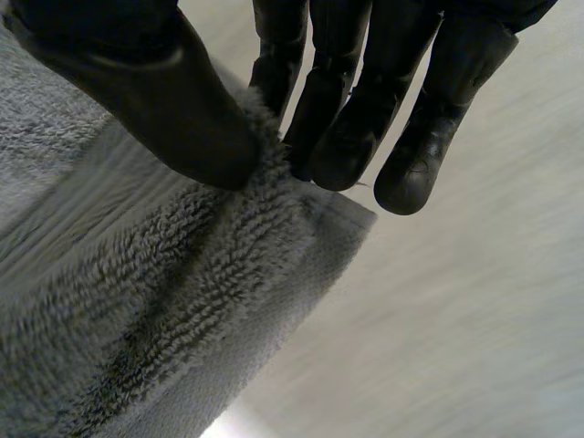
Prompt: please estimate depth for the surface at [441, 422]
Report lengths in inches. Digits only.
Response: 20.0

Prompt: Could you estimate how far the surface at [569, 266] is from the camera in inches? Digits only.
Response: 19.0

Prompt: What's the camera's distance to the surface at [552, 213] in inches? Digits only.
Response: 19.0

